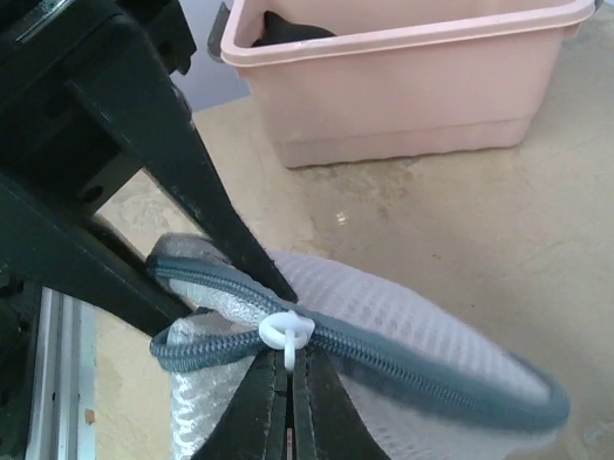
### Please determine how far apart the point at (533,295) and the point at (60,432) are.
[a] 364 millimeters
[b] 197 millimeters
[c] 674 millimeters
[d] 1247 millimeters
a

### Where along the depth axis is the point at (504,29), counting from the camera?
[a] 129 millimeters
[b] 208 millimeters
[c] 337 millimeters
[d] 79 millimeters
c

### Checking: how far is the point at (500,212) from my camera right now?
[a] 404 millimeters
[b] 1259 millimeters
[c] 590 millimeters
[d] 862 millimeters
a

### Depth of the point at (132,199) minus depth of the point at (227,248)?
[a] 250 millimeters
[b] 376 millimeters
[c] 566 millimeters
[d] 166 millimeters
b

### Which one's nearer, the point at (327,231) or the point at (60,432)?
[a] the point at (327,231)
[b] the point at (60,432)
b

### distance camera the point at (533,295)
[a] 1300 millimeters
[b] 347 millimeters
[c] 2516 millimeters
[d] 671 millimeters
b

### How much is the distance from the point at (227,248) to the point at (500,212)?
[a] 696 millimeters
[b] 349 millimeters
b

